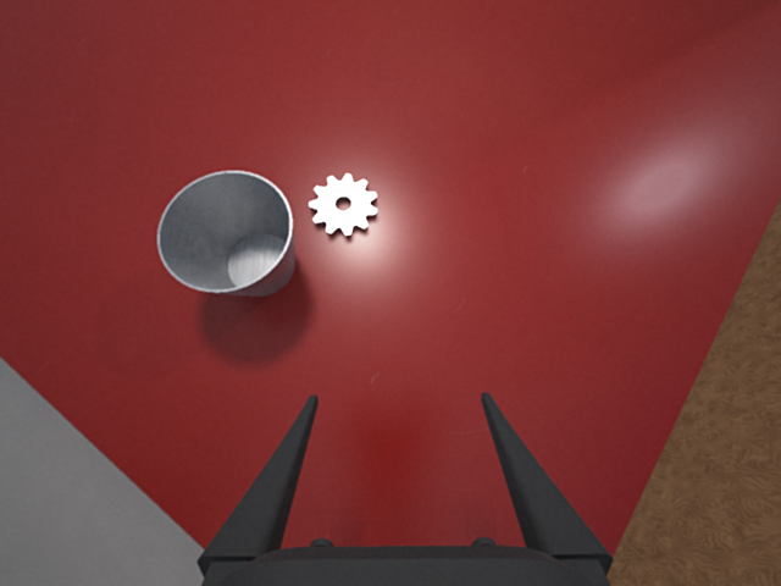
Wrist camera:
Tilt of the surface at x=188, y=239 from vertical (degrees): 13
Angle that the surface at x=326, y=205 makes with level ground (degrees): 0
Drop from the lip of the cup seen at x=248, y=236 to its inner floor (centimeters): 6
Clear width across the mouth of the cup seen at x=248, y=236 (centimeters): 8
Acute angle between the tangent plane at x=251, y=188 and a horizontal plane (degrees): 78
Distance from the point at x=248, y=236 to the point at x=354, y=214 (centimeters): 8
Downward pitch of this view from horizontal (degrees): 74
